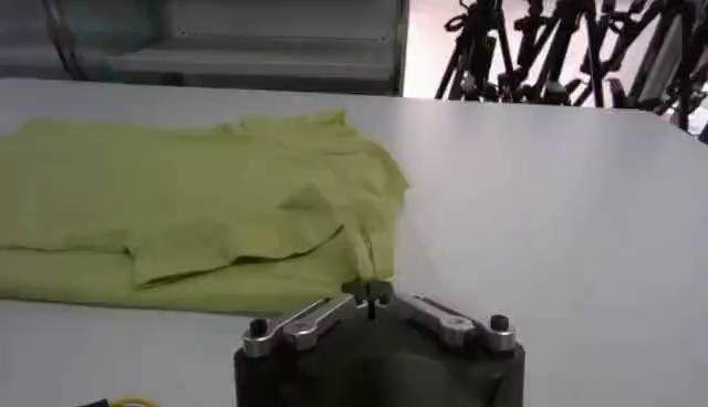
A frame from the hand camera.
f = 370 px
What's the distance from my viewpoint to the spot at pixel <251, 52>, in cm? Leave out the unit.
120.6
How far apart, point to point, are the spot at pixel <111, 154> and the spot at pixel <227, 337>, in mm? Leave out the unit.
333
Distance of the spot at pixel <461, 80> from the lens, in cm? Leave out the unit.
112.4
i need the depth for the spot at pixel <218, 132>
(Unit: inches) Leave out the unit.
19.0
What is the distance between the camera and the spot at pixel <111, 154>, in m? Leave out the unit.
0.435
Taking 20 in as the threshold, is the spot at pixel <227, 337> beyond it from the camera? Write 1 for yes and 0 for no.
0
